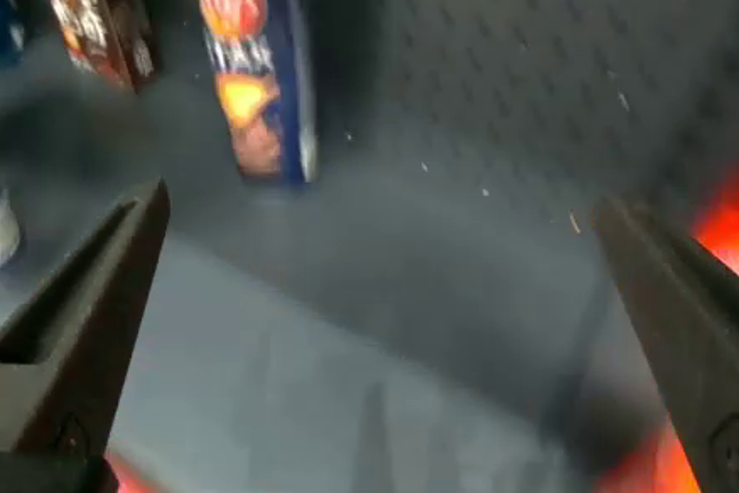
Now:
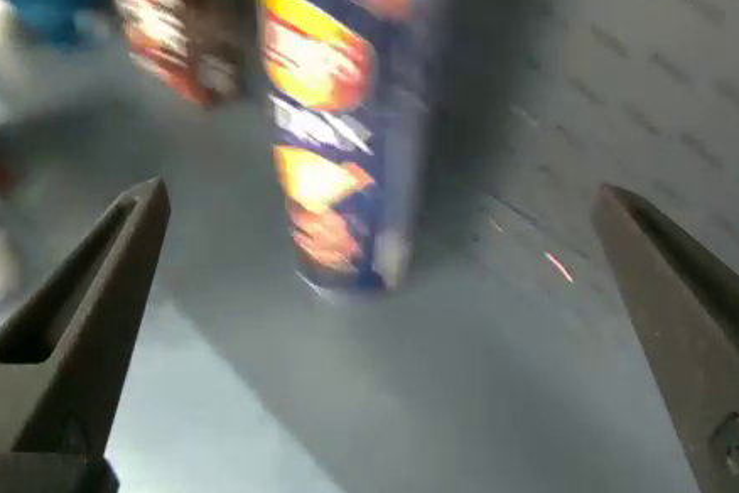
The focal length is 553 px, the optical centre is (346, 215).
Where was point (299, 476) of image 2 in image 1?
[276, 310]
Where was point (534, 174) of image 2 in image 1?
[394, 72]
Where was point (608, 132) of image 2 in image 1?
[431, 28]
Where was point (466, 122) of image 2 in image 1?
[341, 46]
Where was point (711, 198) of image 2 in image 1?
[499, 55]
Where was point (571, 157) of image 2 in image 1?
[414, 52]
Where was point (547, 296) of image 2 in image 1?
[424, 162]
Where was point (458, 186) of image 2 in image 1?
[346, 98]
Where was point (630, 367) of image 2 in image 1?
[488, 196]
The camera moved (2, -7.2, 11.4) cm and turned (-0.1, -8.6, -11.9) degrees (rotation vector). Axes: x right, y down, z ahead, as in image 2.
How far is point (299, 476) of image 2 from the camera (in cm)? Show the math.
Match in image 1: (276, 310)
Lens distortion: small
Without the rotation = (276, 310) rotated by (0.1, 8.6, 11.9) degrees = (341, 300)
Disparity in y = 300 − 476 = -176 px
Pixels from centre = 300 − 215 = 85 px
Depth = (focal length × move down − pixels from centre × move ahead) / disparity = (553 × (-7.2) − 85 × 11.4) / (-176) = (-3981.6 − 969) / (-176) = -4950.6 / (-176) = 28.1 cm
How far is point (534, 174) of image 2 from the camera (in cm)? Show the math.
Match in image 1: (394, 72)
Lens distortion: small
Without the rotation = (394, 72) rotated by (0.1, 8.6, 11.9) degrees = (509, 89)
Disparity in y = 89 − 174 = -85 px
Pixels from centre = 89 − 215 = -126 px
Depth = (focal length × move down − pixels from centre × move ahead) / disparity = (553 × (-7.2) − (-126) × 11.4) / (-85) = (-3981.6 − (-1436.4)) / (-85) = -2545.2 / (-85) = 29.9 cm
